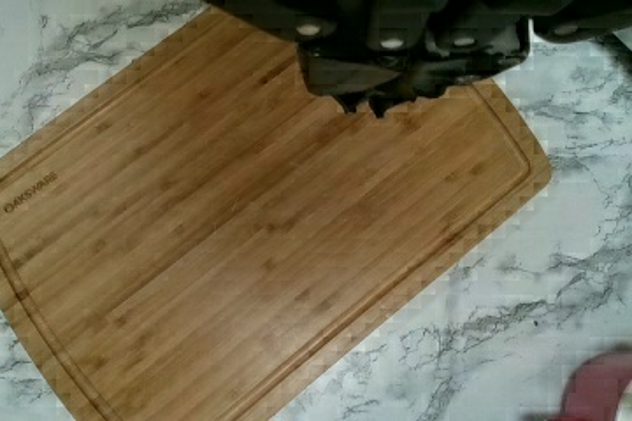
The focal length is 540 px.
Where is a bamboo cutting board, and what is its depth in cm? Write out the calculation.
Position in the image: (237, 237)
Edges: (141, 57), (354, 345)
Apparent size = √((354 − 141)² + (345 − 57)²) = 358 px
True size ≈ 29.4 cm
Depth = focal length × true size ÷ apparent size = 540 × 29.4 ÷ 358 = 44.3 cm
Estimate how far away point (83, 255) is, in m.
0.429
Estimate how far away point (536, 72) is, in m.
0.464
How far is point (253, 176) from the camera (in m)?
0.435
